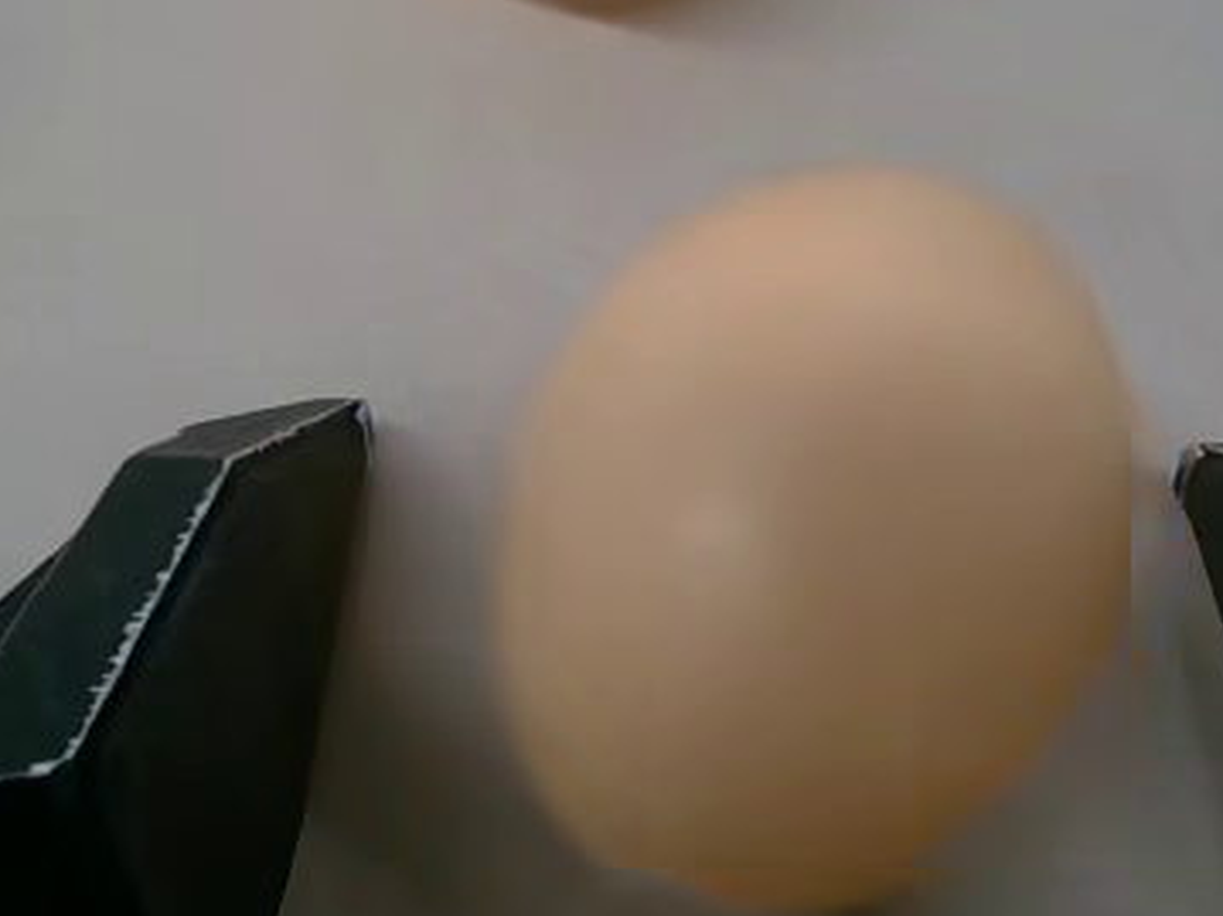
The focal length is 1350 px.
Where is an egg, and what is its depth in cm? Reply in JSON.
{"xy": [819, 478], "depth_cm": 7.4}
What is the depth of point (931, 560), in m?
0.075
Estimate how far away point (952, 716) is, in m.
0.077
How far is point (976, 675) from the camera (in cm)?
7.7
